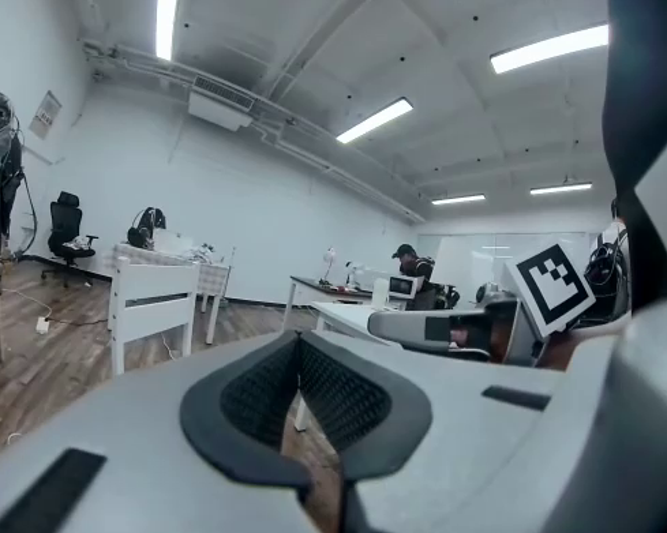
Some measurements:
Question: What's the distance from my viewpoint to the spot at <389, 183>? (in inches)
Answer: 202.4 in.

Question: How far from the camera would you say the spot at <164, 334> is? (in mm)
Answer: 1582 mm.

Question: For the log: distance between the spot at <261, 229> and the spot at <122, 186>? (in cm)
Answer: 237.9 cm.

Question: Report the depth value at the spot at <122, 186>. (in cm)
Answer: 195.0 cm.

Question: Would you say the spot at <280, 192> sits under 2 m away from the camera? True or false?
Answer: False.

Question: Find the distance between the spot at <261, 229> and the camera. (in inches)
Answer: 138.8 in.

